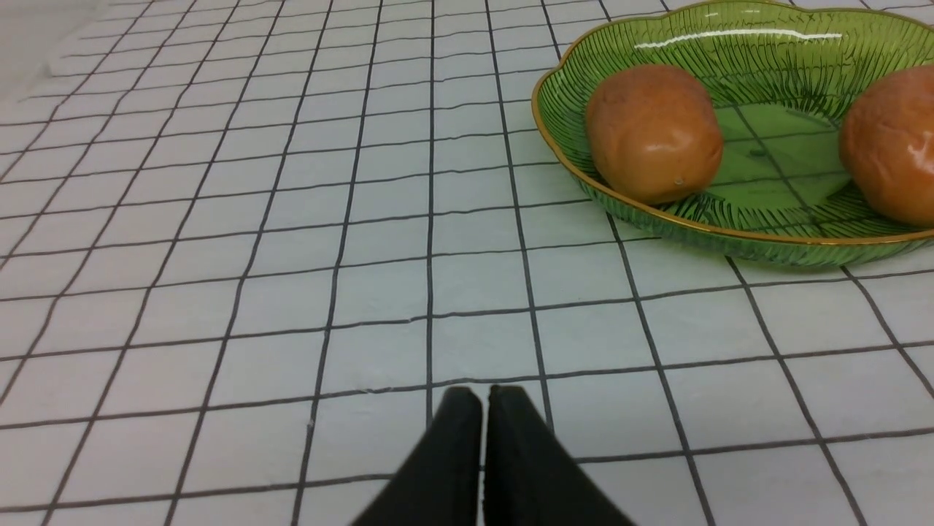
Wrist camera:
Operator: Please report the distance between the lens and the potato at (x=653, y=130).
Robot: In this image, the depth of the potato at (x=653, y=130) is roughly 30.8 cm.
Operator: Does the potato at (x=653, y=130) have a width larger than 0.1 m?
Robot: Nope
